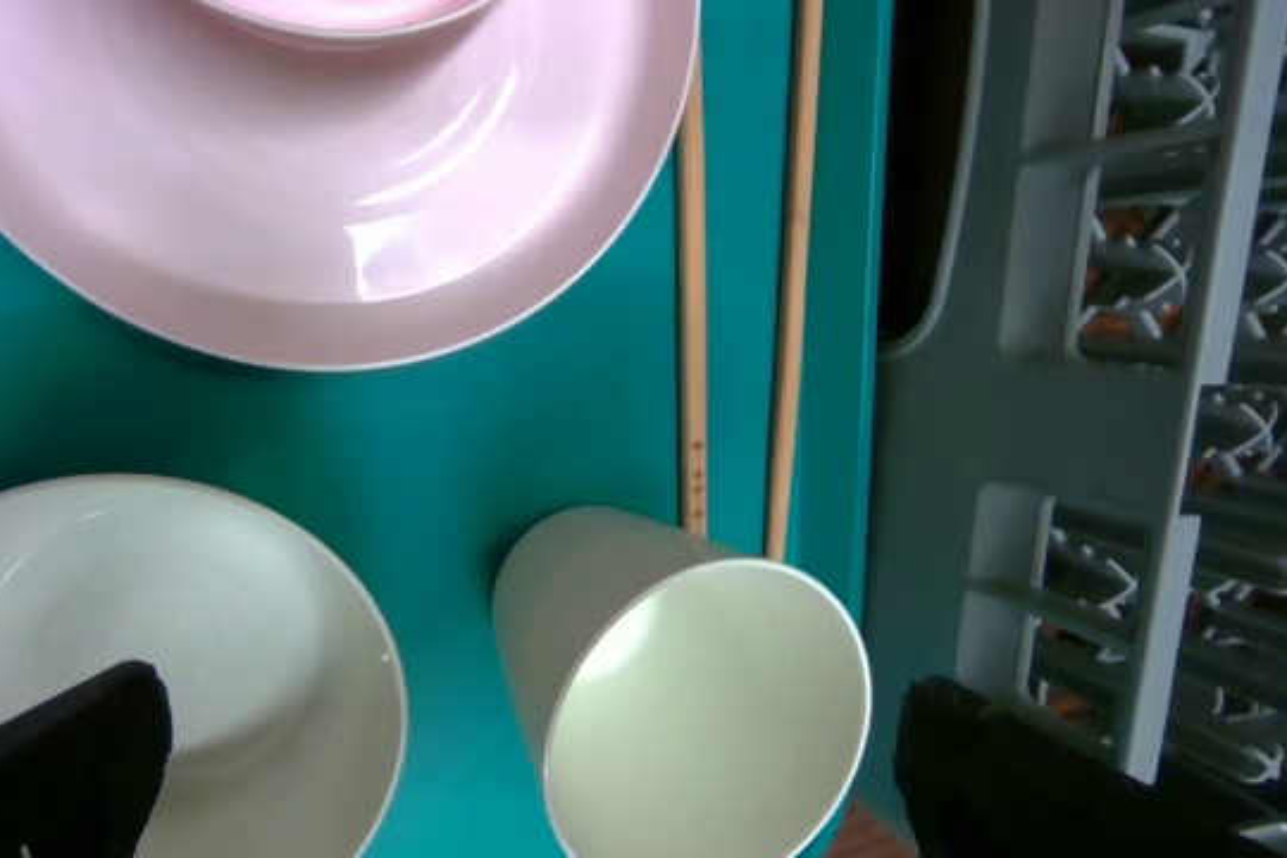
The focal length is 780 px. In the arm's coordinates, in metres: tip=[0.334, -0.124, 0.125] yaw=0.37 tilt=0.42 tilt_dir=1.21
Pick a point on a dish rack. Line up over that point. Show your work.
Dish rack: pixel (1083, 580)
Spot straight below the gripper: (400, 482)
Gap right in the picture ≈ 0.175 m
Gap up in the picture ≈ -0.023 m
Picture right, in the arm's axes = (cos(yaw), sin(yaw)) = (cos(0.37), sin(0.37)) = (0.932, 0.362)
Picture up, in the arm's axes = (-sin(yaw), cos(yaw)) = (-0.362, 0.932)
Move = gap right * picture right + gap up * picture up = 0.175 * (0.932, 0.362) + (-0.023) * (-0.362, 0.932) = (0.171, 0.042) m
Goal = tip + move = (0.334, -0.124) + (0.171, 0.042) = (0.505, -0.082) m
Distance to move = sqrt(0.171^2 + 0.042^2) = 0.176 m
Lined up to begin with (within 0.02 m)? 0.176 >= 0.02, so no
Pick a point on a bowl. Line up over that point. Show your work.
Bowl: pixel (86, 573)
Spot straight below the gripper: (400, 482)
Gap right in the picture ≈ -0.080 m
Gap up in the picture ≈ -0.019 m
Picture right, in the arm's axes = (cos(yaw), sin(yaw)) = (cos(0.37), sin(0.37)) = (0.932, 0.362)
Picture up, in the arm's axes = (-sin(yaw), cos(yaw)) = (-0.362, 0.932)
Move = gap right * picture right + gap up * picture up = -0.080 * (0.932, 0.362) + (-0.019) * (-0.362, 0.932) = (-0.068, -0.047) m
Goal = tip + move = (0.334, -0.124) + (-0.068, -0.047) = (0.266, -0.171) m
Distance to move = sqrt((-0.068)^2 + (-0.047)^2) = 0.083 m
Lined up to begin with (within 0.02 m)? 0.083 >= 0.02, so no
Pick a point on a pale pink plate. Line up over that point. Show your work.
Pale pink plate: pixel (320, 210)
Spot straight below the gripper: (400, 482)
Gap right in the picture ≈ -0.020 m
Gap up in the picture ≈ 0.074 m
Picture right, in the arm's axes = (cos(yaw), sin(yaw)) = (cos(0.37), sin(0.37)) = (0.932, 0.362)
Picture up, in the arm's axes = (-sin(yaw), cos(yaw)) = (-0.362, 0.932)
Move = gap right * picture right + gap up * picture up = -0.020 * (0.932, 0.362) + 0.074 * (-0.362, 0.932) = (-0.045, 0.062) m
Goal = tip + move = (0.334, -0.124) + (-0.045, 0.062) = (0.289, -0.062) m
Distance to move = sqrt((-0.045)^2 + 0.062^2) = 0.077 m
Lined up to begin with (within 0.02 m)? 0.077 >= 0.02, so no
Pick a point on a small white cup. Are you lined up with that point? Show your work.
Small white cup: pixel (685, 656)
Spot straight below the gripper: (400, 482)
Gap right in the picture ≈ 0.077 m
Gap up in the picture ≈ -0.049 m
Picture right, in the arm's axes = (cos(yaw), sin(yaw)) = (cos(0.37), sin(0.37)) = (0.932, 0.362)
Picture up, in the arm's axes = (-sin(yaw), cos(yaw)) = (-0.362, 0.932)
Move = gap right * picture right + gap up * picture up = 0.077 * (0.932, 0.362) + (-0.049) * (-0.362, 0.932) = (0.090, -0.018) m
Goal = tip + move = (0.334, -0.124) + (0.090, -0.018) = (0.424, -0.142) m
Distance to move = sqrt(0.090^2 + (-0.018)^2) = 0.092 m
Lined up (within 0.02 m)? 0.092 >= 0.02, so no
